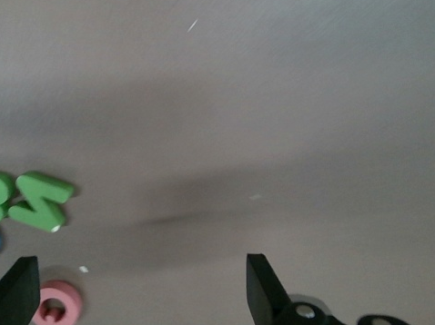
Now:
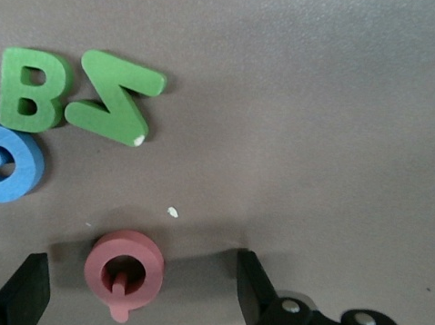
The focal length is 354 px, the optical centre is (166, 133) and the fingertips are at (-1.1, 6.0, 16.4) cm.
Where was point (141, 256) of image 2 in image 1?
[63, 298]
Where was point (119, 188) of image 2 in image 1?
[48, 254]
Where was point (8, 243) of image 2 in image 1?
out of view
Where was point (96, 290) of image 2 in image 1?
[36, 320]
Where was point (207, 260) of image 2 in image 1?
[109, 298]
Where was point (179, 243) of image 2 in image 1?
[90, 288]
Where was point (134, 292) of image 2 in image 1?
[60, 321]
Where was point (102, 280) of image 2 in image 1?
[39, 313]
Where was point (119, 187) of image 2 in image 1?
[48, 254]
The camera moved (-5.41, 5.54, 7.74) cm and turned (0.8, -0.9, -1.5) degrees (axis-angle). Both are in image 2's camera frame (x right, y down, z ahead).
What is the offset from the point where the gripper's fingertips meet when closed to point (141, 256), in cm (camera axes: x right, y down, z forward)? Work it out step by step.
Match in image 1: (63, 298)
Lens distortion: small
Corrected for the turn = (63, 298) rotated by (-0.8, 0.9, 1.5) degrees = (64, 301)
Shift in x = 64 - 141 = -77 px
Pixels from centre = 64 - 166 = -102 px
Depth = (focal length × move right - pixels from centre × move ahead) / shift = (354 × (-5.41) - (-102) × 7.74) / (-77) = (-1915.14 - (-789.48)) / (-77) = -1125.66 / (-77) = 14.6 cm
Right of the camera = (x - centre x) × depth / focal length = (141 - 166) × 14.6 / 354 = -1.0 cm
Down from the camera = (y - centre y) × depth / focal length = (256 - 133) × 14.6 / 354 = 5.1 cm
From the fingertips = (right, down, depth) - fingertips = (-1.0, 5.1, 14.6) - (-1.1, 6.0, 16.4) = (0.1, -0.9, -1.8) cm
Between the fingers? yes
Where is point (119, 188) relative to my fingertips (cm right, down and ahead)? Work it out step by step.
Match in image 1: (48, 254)
Lens distortion: small
Corrected for the turn = (48, 254) rotated by (-0.8, 0.9, 1.5) degrees = (50, 256)
Shift in x = 50 - 119 = -69 px
Pixels from centre = 50 - 166 = -116 px
Depth = (focal length × move right - pixels from centre × move ahead) / shift = (354 × (-5.41) - (-116) × 7.74) / (-69) = (-1915.14 - (-897.84)) / (-69) = -1017.3 / (-69) = 14.7 cm
Right of the camera = (x - centre x) × depth / focal length = (119 - 166) × 14.7 / 354 = -2.0 cm
Down from the camera = (y - centre y) × depth / focal length = (188 - 133) × 14.7 / 354 = 2.3 cm
From the fingertips = (right, down, depth) - fingertips = (-2.0, 2.3, 14.7) - (-1.1, 6.0, 16.4) = (-0.9, -3.7, -1.7) cm
Between the fingers? no
